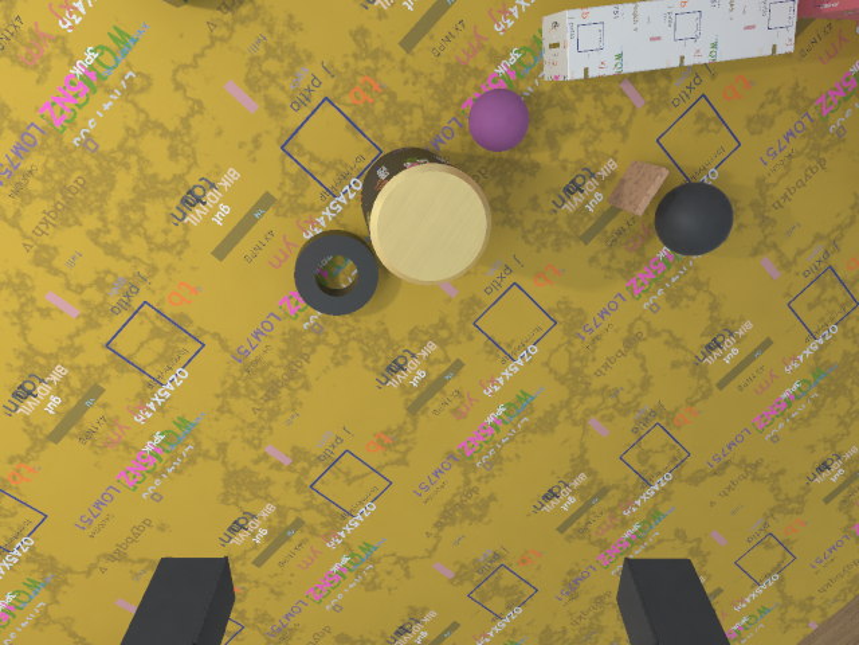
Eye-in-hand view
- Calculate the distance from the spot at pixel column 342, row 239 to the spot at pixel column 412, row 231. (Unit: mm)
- 102 mm
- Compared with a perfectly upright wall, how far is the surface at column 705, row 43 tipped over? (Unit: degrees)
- 90 deg
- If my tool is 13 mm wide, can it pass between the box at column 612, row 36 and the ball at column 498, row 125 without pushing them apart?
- yes
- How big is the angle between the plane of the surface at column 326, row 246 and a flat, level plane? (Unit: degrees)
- 0 deg
